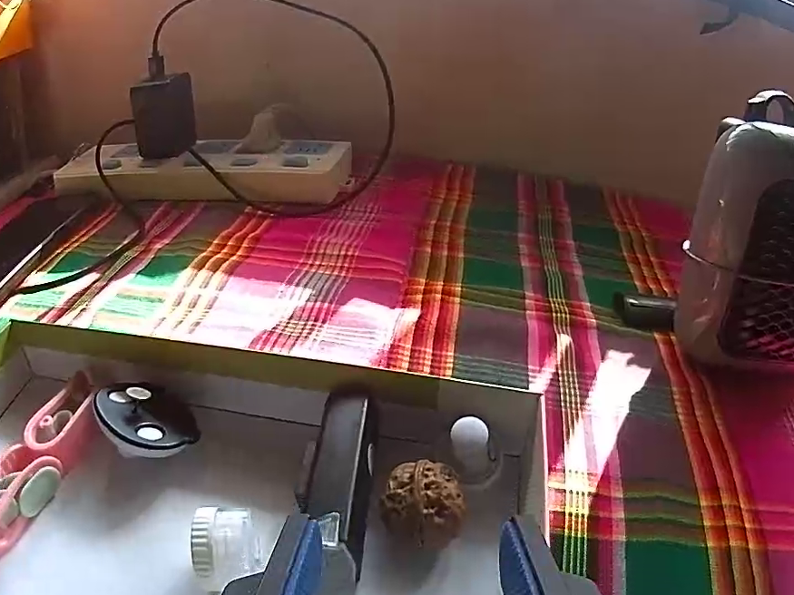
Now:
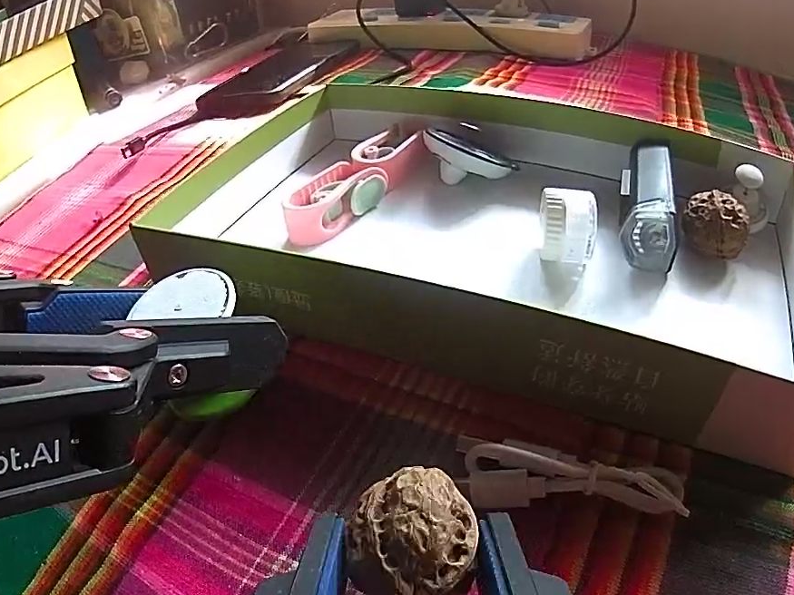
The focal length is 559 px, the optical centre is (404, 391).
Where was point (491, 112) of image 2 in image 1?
[174, 358]
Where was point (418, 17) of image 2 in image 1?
[160, 161]
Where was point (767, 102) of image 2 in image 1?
[549, 226]
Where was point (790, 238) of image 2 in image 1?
[526, 500]
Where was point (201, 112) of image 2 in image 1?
out of view
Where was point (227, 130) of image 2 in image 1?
out of view
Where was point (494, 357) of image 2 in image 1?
out of view
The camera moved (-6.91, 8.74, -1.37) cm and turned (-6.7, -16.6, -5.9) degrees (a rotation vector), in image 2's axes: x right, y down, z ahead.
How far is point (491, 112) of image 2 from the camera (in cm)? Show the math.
In image 1: (174, 358)
Lens distortion: too large to triangulate
Estimated depth ≈ 24.0 cm
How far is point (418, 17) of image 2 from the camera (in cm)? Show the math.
In image 1: (160, 161)
Lens distortion: too large to triangulate
Estimated depth ≈ 41.7 cm
